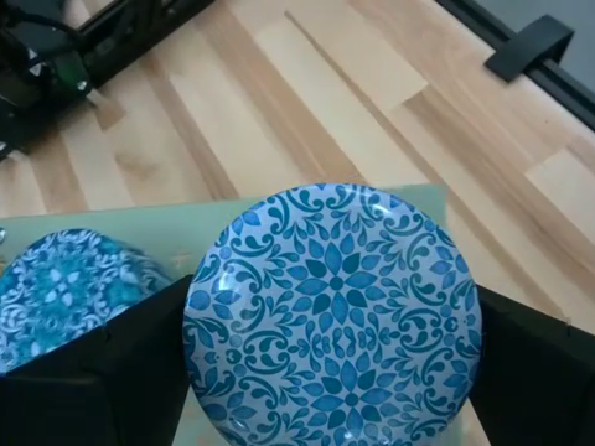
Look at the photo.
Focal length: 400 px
Operator: What is the distance between the camera and the spot near (334, 273)? Answer in a sentence.
Robot: It's roughly 8.2 centimetres from the lens.
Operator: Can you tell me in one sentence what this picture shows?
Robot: A round object with a blue floral pattern sits between black gripper fingers, with a similar patterned object to its left, above a pale green rectangular surface on a striped wooden tabletop.
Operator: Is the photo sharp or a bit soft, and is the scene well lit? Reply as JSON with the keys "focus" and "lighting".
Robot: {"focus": "a bit soft", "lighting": "well lit"}
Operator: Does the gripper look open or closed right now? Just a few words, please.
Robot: Open, around a round object
Operator: Can you see whether point (517, 384) or point (330, 144) is farther from the camera? Tell me briefly.
Robot: Point (330, 144).
